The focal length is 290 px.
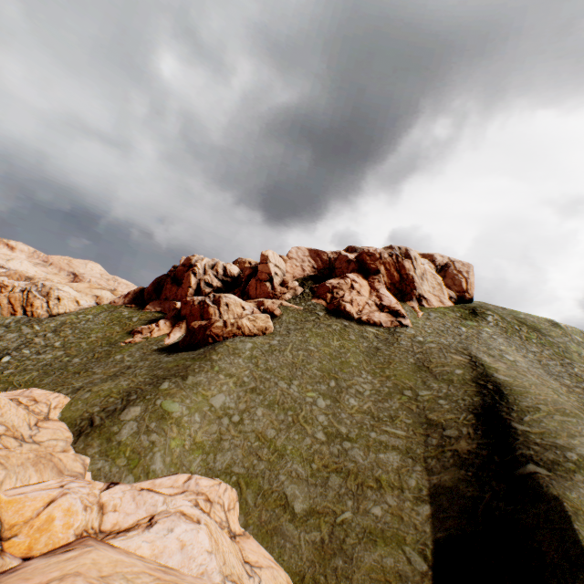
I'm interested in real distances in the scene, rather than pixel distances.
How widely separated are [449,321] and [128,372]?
44.6 m

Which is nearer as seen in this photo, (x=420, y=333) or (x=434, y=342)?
(x=434, y=342)

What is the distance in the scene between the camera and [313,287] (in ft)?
165

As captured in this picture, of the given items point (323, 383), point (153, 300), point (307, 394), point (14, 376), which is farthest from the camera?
point (153, 300)

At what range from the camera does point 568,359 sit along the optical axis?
40688mm

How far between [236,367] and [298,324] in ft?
42.9

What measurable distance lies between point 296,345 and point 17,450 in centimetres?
2484

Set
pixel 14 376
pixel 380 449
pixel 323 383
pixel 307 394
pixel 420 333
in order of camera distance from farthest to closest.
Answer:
pixel 420 333 > pixel 14 376 > pixel 323 383 > pixel 307 394 > pixel 380 449

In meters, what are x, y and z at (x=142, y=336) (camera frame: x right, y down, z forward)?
(-20.76, 6.16, 40.62)

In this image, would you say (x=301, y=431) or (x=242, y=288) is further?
(x=242, y=288)

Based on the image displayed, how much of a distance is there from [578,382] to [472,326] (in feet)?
45.4

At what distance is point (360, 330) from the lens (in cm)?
4047

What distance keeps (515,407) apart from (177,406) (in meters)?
25.6

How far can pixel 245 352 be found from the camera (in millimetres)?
31266

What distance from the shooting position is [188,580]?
778 centimetres

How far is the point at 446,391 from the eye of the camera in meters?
26.8

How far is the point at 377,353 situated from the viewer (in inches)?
1396

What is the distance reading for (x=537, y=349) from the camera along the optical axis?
41969mm

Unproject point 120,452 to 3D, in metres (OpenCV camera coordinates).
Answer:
(-10.81, 10.12, 18.45)

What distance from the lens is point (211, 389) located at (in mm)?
25156

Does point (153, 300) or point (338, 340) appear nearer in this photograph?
point (338, 340)

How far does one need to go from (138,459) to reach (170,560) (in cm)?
994

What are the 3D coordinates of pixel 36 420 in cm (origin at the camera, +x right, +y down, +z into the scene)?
(-1677, 843, 1920)
